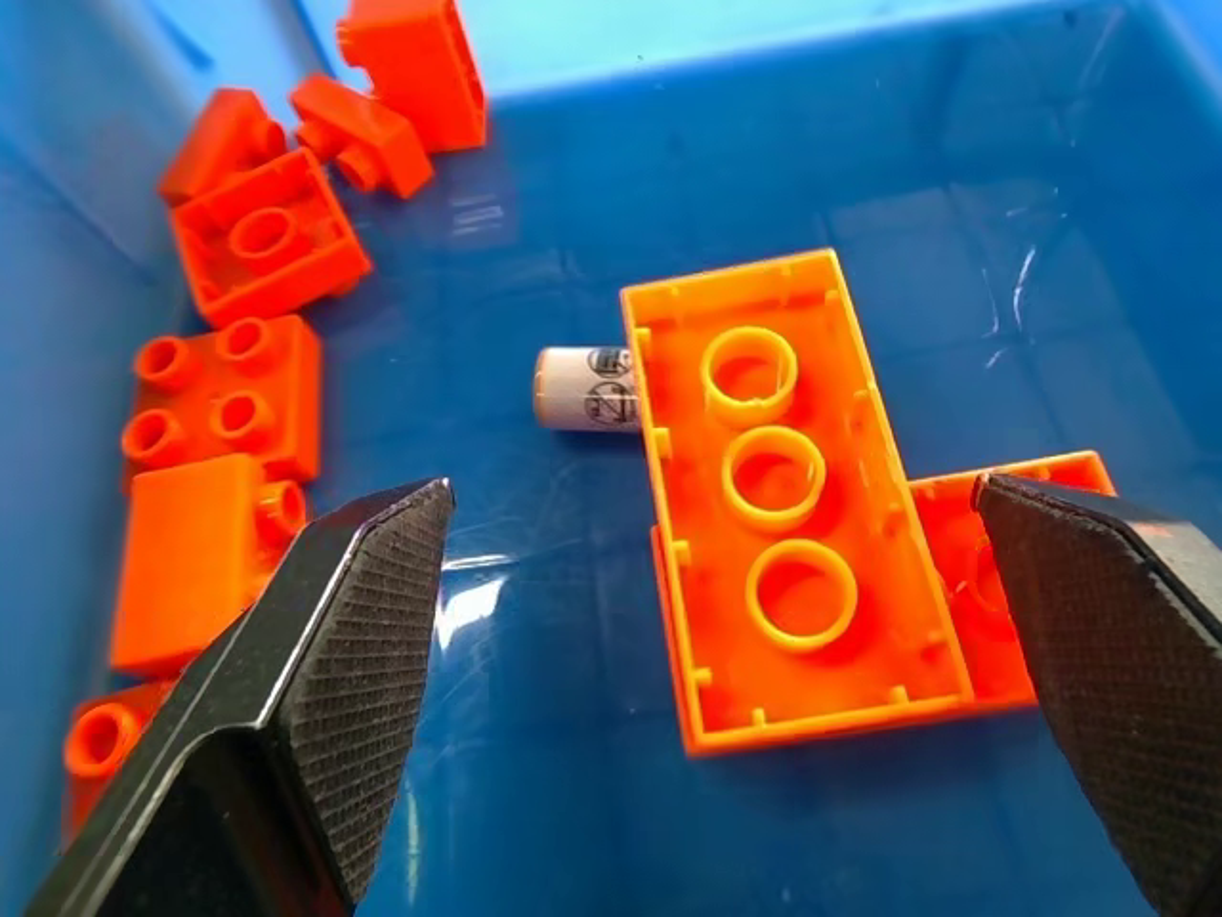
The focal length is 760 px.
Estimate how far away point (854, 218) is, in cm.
15.1
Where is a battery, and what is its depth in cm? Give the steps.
Pixel: (583, 383)
Edges: (586, 348), (586, 430)
Size in pixels = 430 − 348 = 82 px
Real size ≈ 1.4 cm
Depth = focal length × real size ÷ size in pixels = 760 × 1.4 ÷ 82 = 13.0 cm
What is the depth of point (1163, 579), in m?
0.07
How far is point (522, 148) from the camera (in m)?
0.17
